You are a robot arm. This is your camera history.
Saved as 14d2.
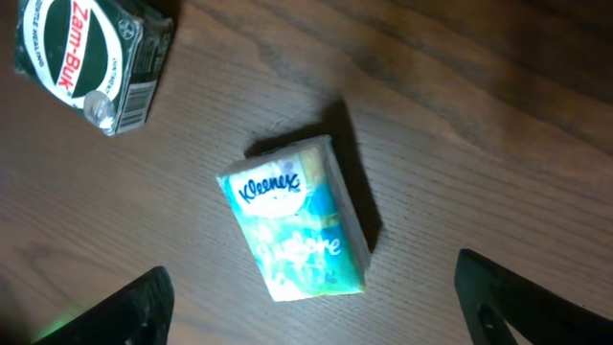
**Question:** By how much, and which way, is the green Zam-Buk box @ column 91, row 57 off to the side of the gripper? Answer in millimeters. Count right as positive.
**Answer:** -99

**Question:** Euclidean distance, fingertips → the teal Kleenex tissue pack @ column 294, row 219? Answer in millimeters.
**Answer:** 42

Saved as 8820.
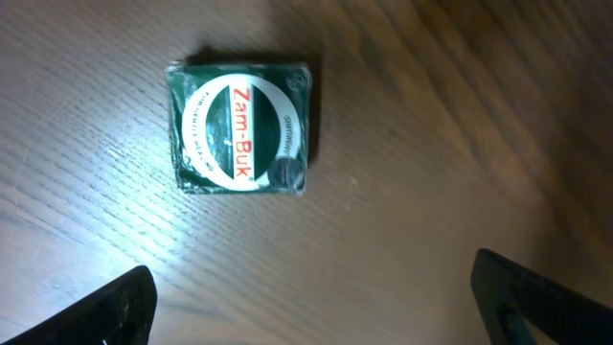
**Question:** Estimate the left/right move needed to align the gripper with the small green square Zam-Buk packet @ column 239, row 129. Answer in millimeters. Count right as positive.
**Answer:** -29

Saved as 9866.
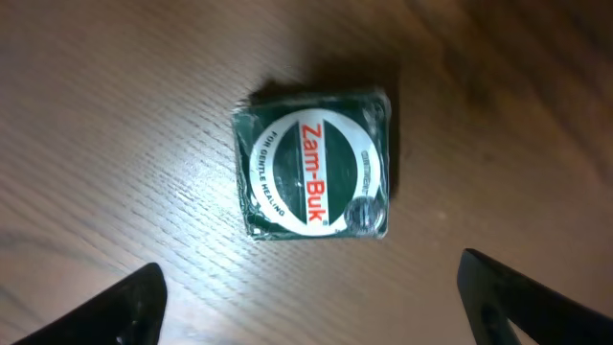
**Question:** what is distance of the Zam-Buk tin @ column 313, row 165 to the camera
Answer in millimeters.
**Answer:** 124

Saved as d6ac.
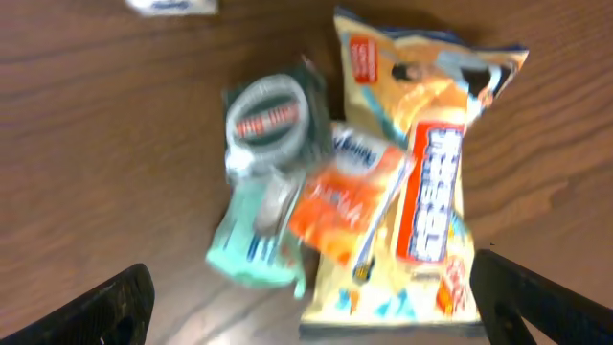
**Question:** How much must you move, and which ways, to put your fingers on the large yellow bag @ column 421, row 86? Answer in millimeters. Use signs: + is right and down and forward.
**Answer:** [63, -43, 101]

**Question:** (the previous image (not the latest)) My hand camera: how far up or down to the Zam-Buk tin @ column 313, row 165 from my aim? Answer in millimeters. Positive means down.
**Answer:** -22

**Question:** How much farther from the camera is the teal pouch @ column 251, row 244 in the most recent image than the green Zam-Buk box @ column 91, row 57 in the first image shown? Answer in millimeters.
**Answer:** 51

